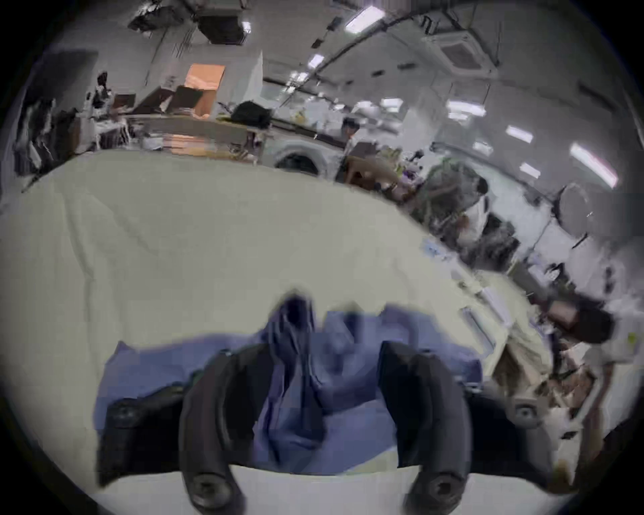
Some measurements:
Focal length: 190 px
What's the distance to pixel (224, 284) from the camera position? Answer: 22.7 cm
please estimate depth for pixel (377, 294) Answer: 35.5 cm
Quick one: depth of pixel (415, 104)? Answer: 481.6 cm
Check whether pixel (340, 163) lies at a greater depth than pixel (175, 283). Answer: yes
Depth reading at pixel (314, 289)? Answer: 29.6 cm
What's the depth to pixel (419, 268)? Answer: 57.0 cm
